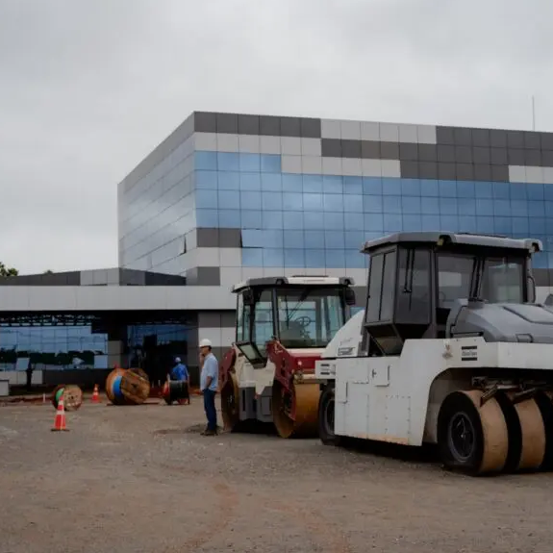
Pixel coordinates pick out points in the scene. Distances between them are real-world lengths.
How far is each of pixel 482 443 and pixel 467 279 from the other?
2.73 meters

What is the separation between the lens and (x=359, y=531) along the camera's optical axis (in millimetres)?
8345

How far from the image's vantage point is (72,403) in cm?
3183

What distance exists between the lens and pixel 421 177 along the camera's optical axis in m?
57.1

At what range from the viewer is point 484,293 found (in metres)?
13.5

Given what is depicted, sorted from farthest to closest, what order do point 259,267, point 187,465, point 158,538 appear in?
1. point 259,267
2. point 187,465
3. point 158,538

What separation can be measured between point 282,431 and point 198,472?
5.37 meters

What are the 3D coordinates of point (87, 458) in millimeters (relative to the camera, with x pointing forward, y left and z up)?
(14756, 2851, -2749)

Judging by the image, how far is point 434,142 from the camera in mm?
57117

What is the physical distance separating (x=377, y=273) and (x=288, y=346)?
4.75 metres

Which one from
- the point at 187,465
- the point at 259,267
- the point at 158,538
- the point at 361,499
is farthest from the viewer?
the point at 259,267

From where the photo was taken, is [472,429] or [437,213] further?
[437,213]

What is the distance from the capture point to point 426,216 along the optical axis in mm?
57137

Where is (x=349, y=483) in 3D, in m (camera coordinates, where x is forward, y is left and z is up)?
(11.48, -0.86, -2.43)

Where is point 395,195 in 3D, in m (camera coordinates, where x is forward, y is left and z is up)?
(56.82, -6.95, 4.71)

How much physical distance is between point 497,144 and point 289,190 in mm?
13389

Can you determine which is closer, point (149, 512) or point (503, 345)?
point (149, 512)

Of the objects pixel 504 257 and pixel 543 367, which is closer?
pixel 543 367

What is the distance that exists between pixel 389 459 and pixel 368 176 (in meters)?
43.2

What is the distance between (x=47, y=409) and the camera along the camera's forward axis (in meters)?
34.1

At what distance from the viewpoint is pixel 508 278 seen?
45.4 feet

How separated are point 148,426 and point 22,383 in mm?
44681

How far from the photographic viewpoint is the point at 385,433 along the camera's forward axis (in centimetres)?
1349
